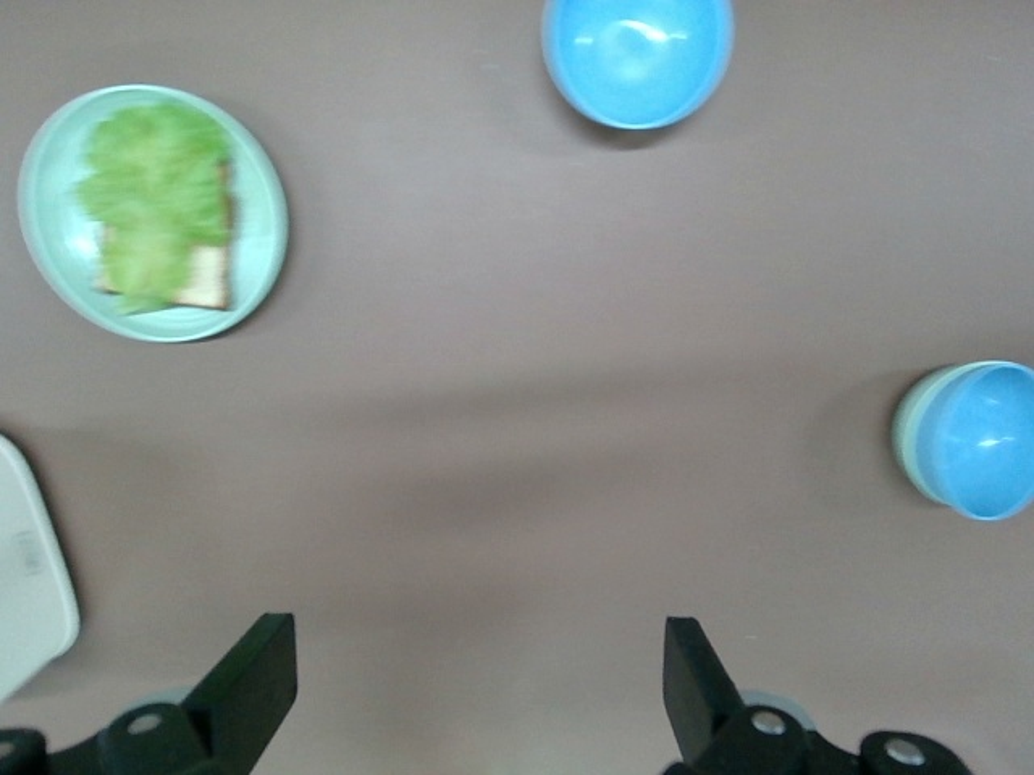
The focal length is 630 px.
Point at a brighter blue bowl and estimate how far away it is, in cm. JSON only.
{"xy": [637, 63], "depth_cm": 51.2}
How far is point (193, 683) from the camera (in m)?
0.620
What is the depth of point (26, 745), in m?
0.097
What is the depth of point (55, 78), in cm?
49.6
